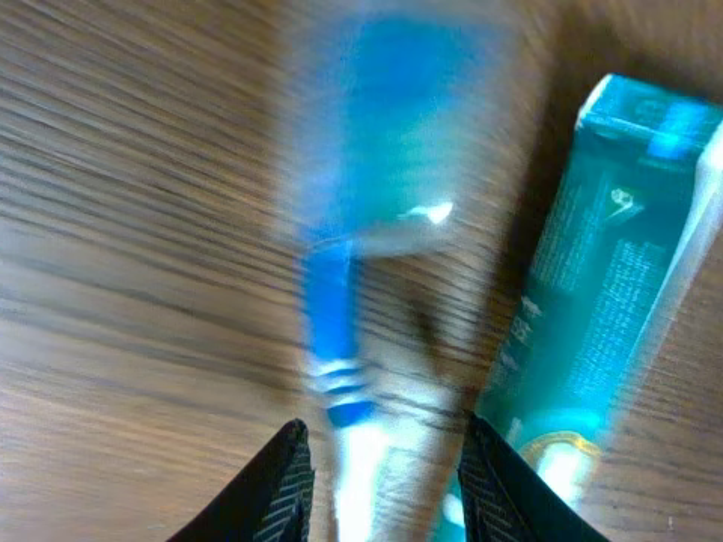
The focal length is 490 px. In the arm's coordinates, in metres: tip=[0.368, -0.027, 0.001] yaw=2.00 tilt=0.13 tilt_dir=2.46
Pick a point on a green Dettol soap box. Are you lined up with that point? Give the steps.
Green Dettol soap box: at (665, 148)
Spot straight below the gripper: (379, 405)
Error right in the picture: about 0.044 m
Error up in the picture: about 0.057 m
Picture right, in the arm's axes = (cos(yaw), sin(yaw)) = (cos(2.00), sin(2.00)) = (-0.416, 0.909)
Picture up, in the arm's axes = (-sin(yaw), cos(yaw)) = (-0.909, -0.416)
Move = error right * picture right + error up * picture up = 0.044 * (-0.416, 0.909) + 0.057 * (-0.909, -0.416) = (-0.070, 0.016) m
Target = tip + move = (0.368, -0.027) + (-0.070, 0.016) = (0.298, -0.011) m
Distance to move = sqrt((-0.070)^2 + 0.016^2) = 0.072 m
Lined up (within 0.02 m)? 0.072 >= 0.02, so no
